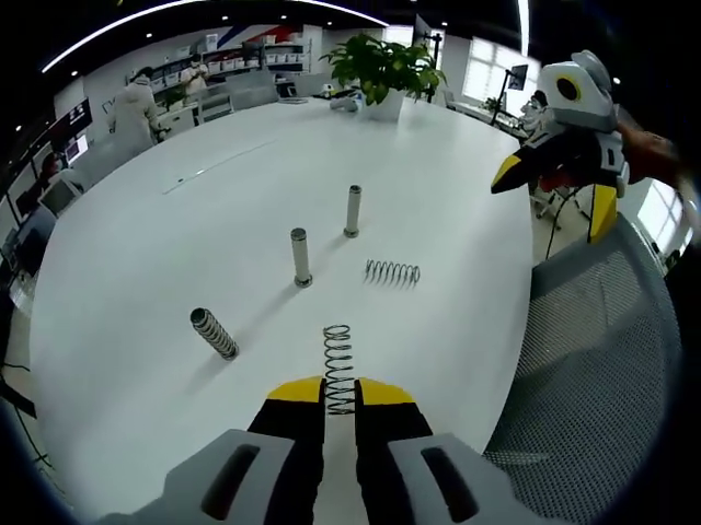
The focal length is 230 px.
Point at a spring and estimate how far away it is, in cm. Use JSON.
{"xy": [398, 272], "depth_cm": 22.6}
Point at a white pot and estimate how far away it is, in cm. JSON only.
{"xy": [386, 112], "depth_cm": 63.6}
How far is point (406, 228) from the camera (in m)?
0.273
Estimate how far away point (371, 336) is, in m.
0.181
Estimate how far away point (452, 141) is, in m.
0.592
